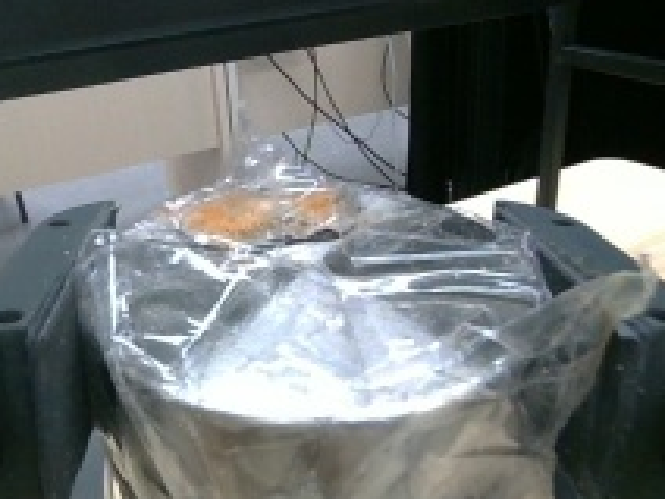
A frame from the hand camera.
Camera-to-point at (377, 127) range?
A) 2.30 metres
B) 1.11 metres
A) 2.30 metres
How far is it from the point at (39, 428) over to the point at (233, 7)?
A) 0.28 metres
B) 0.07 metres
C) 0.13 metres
A) 0.28 metres
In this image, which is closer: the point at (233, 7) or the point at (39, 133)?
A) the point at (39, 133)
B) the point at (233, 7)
B) the point at (233, 7)
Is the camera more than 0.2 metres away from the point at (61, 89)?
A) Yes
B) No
A) Yes
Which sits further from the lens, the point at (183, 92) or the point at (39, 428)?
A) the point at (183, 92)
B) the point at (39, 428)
A) the point at (183, 92)
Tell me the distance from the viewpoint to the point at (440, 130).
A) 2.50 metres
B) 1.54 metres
B) 1.54 metres
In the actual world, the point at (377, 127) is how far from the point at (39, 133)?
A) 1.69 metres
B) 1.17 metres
B) 1.17 metres
